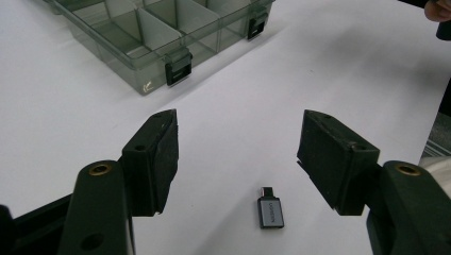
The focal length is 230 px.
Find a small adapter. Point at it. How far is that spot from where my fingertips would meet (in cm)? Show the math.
Where the fingertips would meet: pixel (246, 131), depth: about 11.2 cm
Small adapter: pixel (270, 211), depth: about 14.8 cm
Forward = object depth - fingertip depth = 14.8 - 11.2 = 3.6 cm
Right of the fingertips: about 1.9 cm
Down from the fingertips: about 5.2 cm
Straight-line distance = sqrt(forward^2 + right^2 + down^2) = sqrt(3.6^2 + 1.9^2 + 5.2^2) = 6.6 cm
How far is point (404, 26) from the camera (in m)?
0.342
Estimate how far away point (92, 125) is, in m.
0.183
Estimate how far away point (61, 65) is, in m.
0.221
